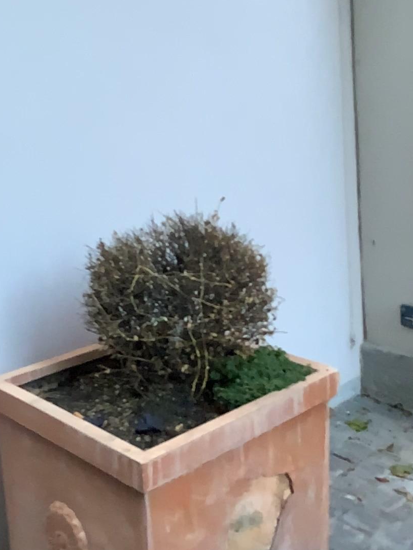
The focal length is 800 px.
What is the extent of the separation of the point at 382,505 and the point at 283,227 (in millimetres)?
894

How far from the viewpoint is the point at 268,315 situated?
2375mm

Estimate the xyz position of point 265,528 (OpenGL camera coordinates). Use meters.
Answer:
(0.12, -0.53, -1.67)

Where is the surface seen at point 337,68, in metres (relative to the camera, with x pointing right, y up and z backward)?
(0.43, 0.68, -2.65)

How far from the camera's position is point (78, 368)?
190 centimetres

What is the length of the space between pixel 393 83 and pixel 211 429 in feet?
5.02

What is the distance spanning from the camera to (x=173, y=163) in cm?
221

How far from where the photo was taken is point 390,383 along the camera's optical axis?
2.83 metres

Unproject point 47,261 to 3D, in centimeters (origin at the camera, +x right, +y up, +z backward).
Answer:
(-39, 3, -198)

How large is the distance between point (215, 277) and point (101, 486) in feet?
1.52

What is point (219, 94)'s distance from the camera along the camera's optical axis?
7.55ft

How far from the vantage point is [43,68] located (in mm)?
1909

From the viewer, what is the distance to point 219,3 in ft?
7.43

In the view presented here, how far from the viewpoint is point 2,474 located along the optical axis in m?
1.86

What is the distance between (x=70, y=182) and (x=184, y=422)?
712 mm

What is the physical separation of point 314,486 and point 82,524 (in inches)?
20.2

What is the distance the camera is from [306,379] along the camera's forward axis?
1695 mm
